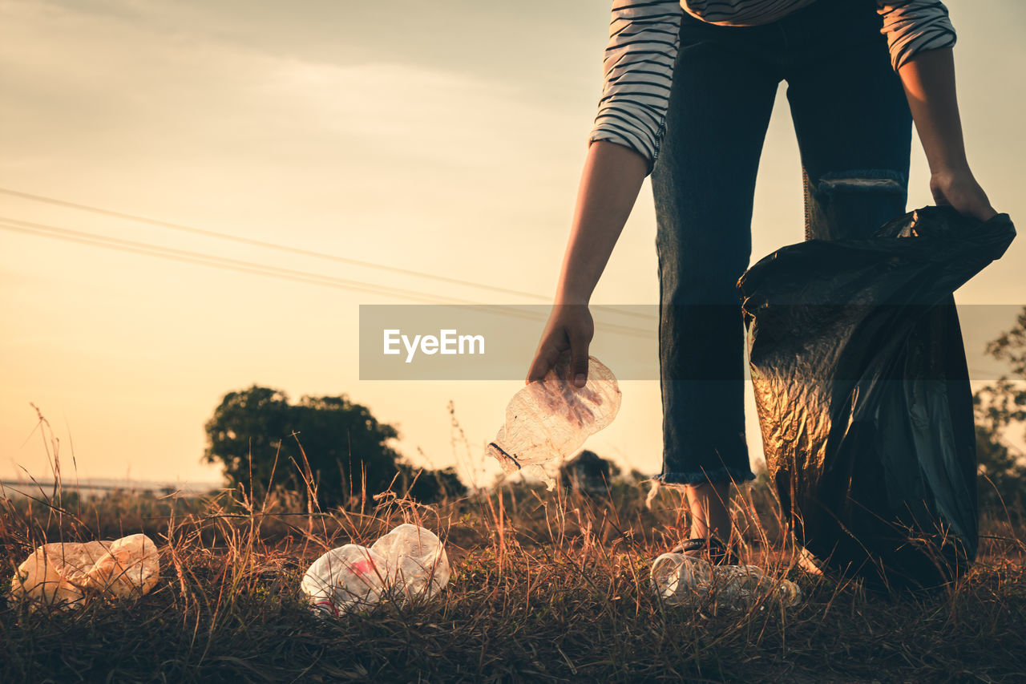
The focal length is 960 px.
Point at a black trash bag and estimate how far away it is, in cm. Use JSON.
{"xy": [873, 395], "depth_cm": 129.6}
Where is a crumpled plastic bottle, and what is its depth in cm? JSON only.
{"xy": [716, 584], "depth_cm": 124.7}
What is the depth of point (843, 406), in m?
1.301
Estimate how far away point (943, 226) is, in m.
1.334
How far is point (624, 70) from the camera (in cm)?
125.2
